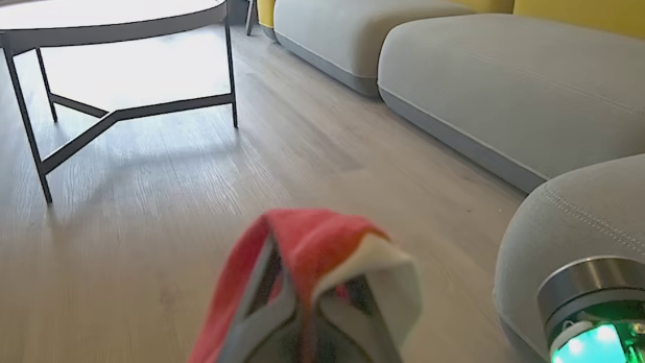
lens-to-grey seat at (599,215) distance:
2 ft
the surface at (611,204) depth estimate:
2 ft
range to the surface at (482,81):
4 ft
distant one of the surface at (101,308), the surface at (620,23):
the surface at (620,23)
